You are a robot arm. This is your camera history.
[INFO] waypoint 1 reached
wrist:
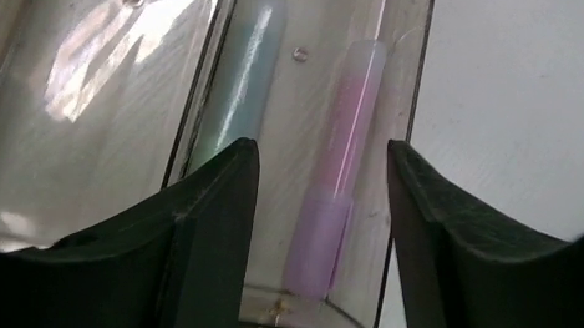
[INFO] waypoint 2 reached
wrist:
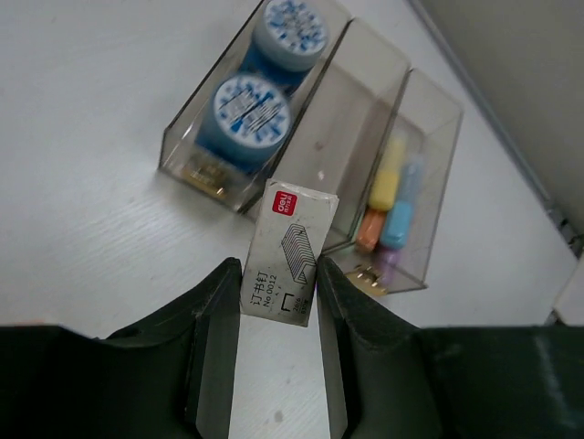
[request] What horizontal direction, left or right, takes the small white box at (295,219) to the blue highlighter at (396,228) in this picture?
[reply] right
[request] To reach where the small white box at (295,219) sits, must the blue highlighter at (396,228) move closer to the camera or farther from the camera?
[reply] closer
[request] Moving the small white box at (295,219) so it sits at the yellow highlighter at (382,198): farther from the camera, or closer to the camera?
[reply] farther
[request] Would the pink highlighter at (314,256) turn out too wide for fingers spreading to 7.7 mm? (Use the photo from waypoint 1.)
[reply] yes
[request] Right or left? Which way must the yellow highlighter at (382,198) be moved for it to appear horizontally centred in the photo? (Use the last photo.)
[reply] left
